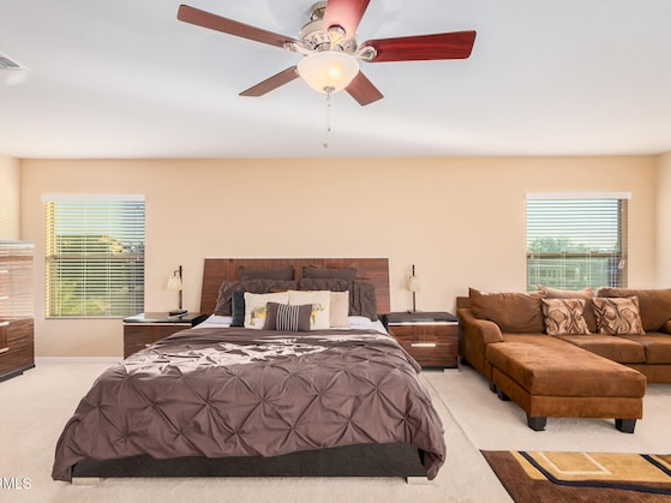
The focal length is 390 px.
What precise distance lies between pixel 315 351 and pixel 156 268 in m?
2.87

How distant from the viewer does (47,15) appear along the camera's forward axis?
6.18 feet

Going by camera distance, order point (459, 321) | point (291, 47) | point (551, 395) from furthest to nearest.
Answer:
point (459, 321) > point (551, 395) > point (291, 47)

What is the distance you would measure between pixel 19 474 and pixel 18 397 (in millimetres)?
1584

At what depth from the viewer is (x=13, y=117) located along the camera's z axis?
3.26m

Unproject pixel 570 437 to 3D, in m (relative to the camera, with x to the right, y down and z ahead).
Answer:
(1.71, 1.35, 2.86)

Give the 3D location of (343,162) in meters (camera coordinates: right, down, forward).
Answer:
(0.10, -1.09, 4.78)

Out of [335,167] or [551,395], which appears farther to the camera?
[335,167]

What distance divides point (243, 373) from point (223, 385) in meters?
0.13

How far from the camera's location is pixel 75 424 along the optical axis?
2.23 metres

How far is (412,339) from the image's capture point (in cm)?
431

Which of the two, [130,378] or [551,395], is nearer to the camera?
[130,378]

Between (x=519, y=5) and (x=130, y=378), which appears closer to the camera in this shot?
(x=519, y=5)

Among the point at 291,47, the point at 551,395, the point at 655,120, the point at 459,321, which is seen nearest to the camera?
the point at 291,47

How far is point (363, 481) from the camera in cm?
233

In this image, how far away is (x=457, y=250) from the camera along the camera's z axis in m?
4.82

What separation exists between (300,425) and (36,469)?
5.67 ft

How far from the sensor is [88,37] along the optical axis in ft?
6.80

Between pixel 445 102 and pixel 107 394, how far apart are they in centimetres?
306

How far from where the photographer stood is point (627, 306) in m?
4.14

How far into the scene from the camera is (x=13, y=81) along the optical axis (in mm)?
2581

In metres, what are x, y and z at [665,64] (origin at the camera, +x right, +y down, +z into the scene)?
(2.05, -1.16, 2.45)

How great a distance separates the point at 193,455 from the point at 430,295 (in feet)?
10.8
